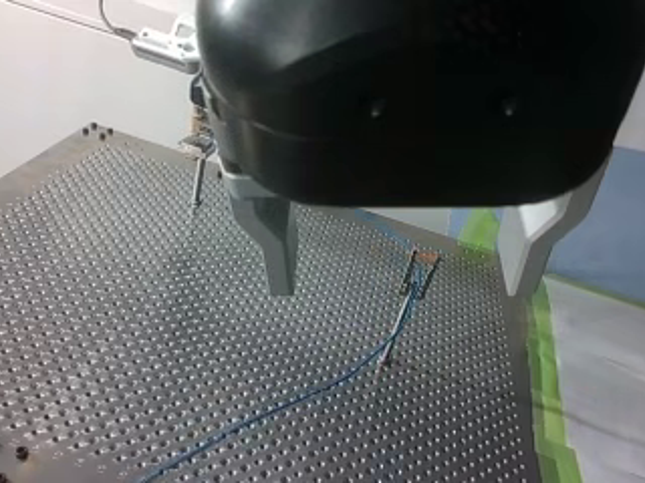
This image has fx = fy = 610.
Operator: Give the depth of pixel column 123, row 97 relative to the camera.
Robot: 158.6 cm.
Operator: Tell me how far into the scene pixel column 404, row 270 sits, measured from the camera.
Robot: 96.8 cm.
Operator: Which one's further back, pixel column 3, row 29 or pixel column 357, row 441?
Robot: Pixel column 3, row 29.
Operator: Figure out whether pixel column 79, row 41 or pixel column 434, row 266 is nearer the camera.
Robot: Pixel column 434, row 266.
